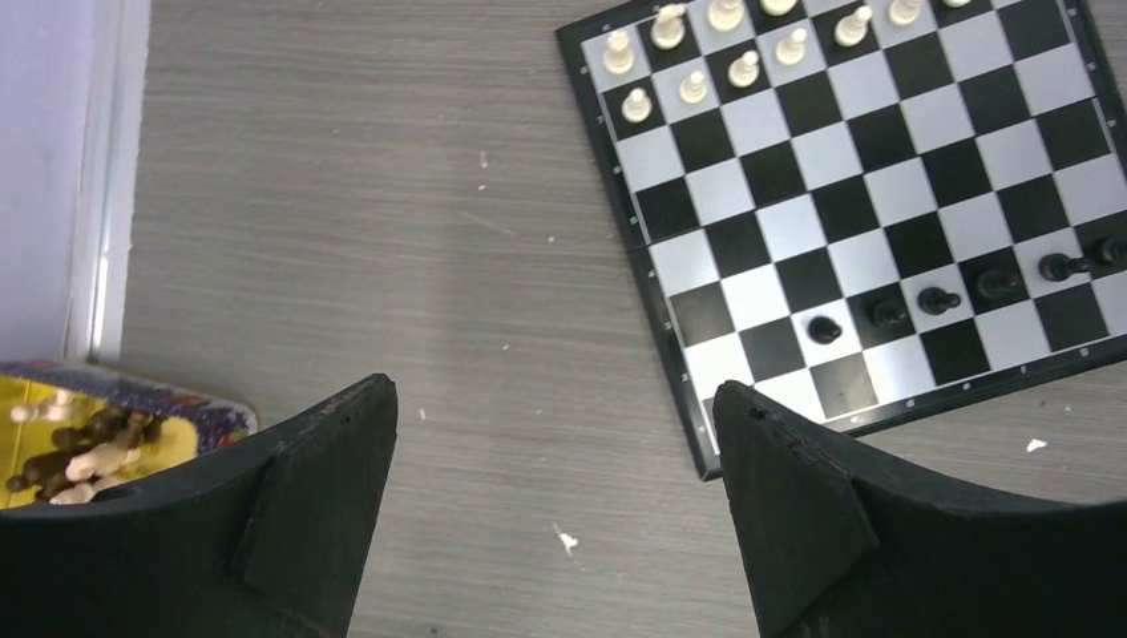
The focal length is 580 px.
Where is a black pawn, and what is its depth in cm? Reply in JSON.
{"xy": [937, 299], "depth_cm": 31.4}
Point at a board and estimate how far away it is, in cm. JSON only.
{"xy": [905, 166], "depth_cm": 32.1}
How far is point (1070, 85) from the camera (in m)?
0.312
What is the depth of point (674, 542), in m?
0.351
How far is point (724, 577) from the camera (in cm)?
34.8
